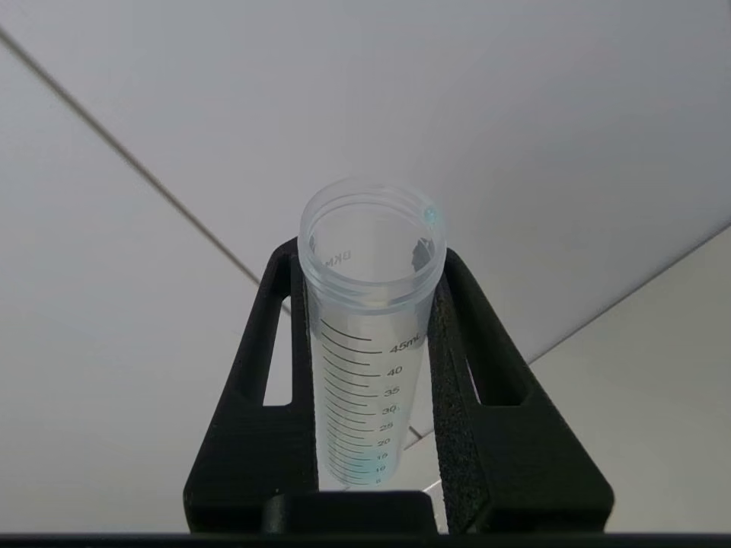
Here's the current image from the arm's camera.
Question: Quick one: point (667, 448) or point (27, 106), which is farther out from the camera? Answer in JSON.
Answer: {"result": "point (667, 448)"}

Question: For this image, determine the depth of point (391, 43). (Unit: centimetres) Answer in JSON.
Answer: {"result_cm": 31.2}

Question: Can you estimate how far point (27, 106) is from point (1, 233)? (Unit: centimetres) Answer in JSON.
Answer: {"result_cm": 8.4}

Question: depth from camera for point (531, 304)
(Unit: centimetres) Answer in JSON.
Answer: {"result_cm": 46.4}

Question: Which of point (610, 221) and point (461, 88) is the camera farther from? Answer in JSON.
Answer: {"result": "point (610, 221)"}

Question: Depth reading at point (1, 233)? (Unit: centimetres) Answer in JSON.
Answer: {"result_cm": 28.9}

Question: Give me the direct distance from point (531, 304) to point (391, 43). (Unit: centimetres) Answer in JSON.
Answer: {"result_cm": 26.8}

